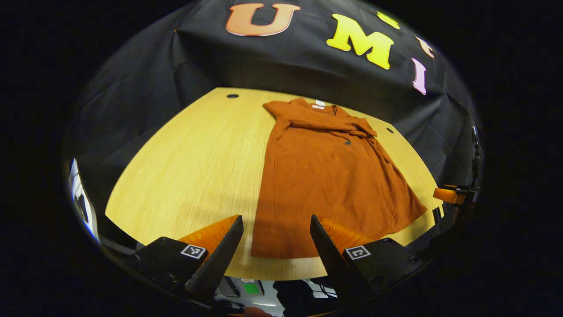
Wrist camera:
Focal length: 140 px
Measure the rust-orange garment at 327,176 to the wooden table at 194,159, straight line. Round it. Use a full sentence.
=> The real-world distance between the rust-orange garment at 327,176 and the wooden table at 194,159 is approximately 28 centimetres.
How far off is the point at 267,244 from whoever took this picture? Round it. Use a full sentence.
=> The camera sees the point at 267,244 at a depth of 16 centimetres.
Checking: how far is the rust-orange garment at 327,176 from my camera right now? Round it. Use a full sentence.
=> The camera depth at the rust-orange garment at 327,176 is 28 centimetres.
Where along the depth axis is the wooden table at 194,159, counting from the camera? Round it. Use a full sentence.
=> Relative to the camera, the wooden table at 194,159 sits at a depth of 25 centimetres.
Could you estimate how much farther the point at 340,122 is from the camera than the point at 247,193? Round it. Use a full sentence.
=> The distance from the camera to the point at 340,122 minus the distance to the point at 247,193 comes out to 21 centimetres.
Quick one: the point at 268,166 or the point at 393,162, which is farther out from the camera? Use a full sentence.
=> Comparing the point at 393,162 with the point at 268,166, the object at greater depth is the point at 393,162.
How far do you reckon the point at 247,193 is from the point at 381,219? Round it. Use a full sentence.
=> The 3D distance between the point at 247,193 and the point at 381,219 comes to 27 centimetres.
